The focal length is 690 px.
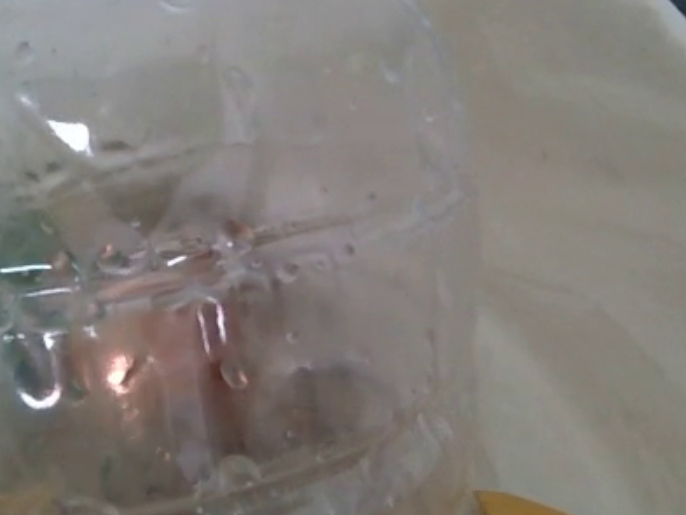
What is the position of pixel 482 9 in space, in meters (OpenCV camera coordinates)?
(0.022, -0.039, 0.113)

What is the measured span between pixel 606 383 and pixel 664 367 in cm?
1.5

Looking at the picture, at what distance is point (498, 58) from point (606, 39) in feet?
0.063

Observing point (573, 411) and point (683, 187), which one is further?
point (573, 411)

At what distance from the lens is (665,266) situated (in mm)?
108

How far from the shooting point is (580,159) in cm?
11.5

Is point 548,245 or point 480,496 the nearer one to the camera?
point 480,496

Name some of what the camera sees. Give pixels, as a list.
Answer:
- ribbed bottle [180,302]

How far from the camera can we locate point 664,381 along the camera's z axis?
113mm

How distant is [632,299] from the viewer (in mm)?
115

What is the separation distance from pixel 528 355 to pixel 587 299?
25 mm

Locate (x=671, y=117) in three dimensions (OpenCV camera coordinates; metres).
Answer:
(0.044, -0.019, 0.100)

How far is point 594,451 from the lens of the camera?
13.2cm

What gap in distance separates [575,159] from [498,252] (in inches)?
1.25

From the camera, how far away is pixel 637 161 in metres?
0.106

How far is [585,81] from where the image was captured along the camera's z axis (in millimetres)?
107

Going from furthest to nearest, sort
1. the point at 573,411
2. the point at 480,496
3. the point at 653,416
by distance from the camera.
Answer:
the point at 573,411, the point at 653,416, the point at 480,496

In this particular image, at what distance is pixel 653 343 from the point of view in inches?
4.46
